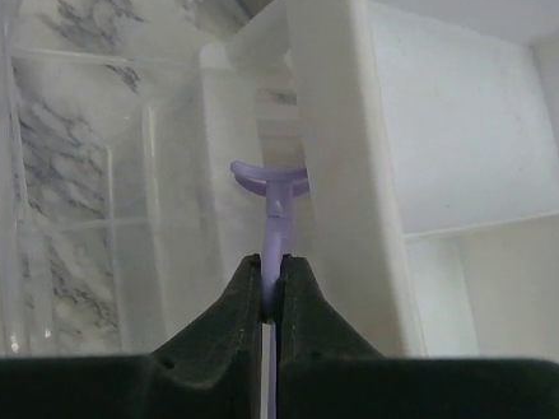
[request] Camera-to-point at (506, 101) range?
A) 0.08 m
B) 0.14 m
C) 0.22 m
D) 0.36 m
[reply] C
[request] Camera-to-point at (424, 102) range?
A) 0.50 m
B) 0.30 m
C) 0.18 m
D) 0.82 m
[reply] C
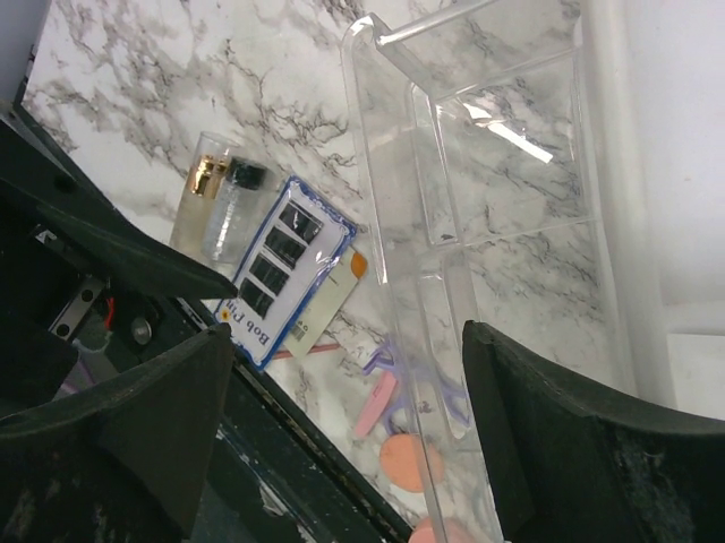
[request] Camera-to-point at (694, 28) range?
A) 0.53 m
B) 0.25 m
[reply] B
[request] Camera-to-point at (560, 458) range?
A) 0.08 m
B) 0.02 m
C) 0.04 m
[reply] A
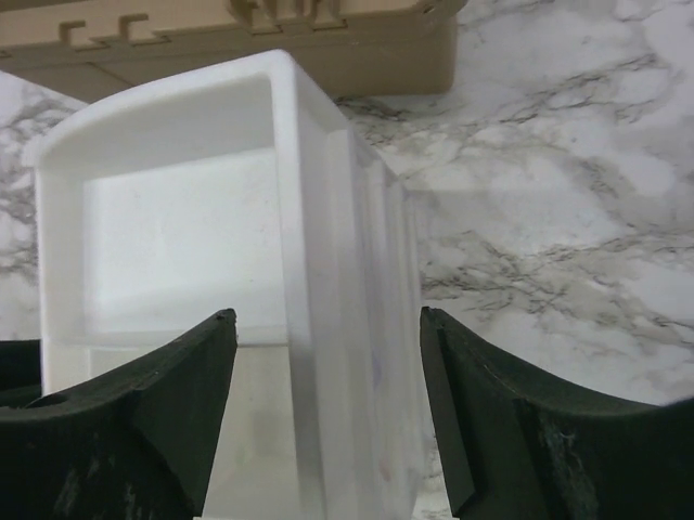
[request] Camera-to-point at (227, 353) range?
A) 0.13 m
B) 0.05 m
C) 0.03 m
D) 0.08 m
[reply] A
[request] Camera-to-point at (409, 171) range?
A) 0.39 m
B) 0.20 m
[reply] A
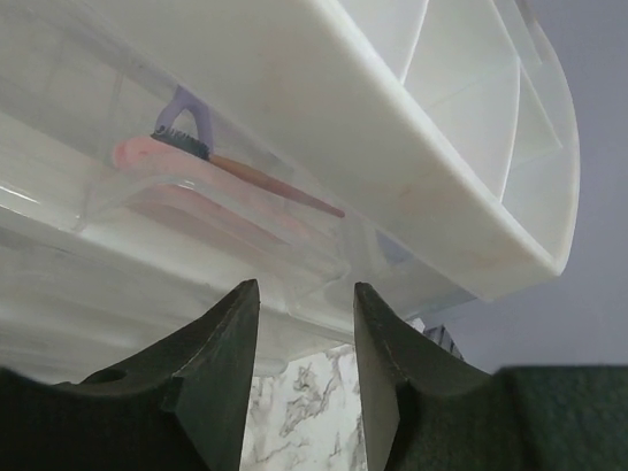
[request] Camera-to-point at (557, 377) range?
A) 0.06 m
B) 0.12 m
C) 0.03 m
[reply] C
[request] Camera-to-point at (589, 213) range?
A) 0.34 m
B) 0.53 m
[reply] B
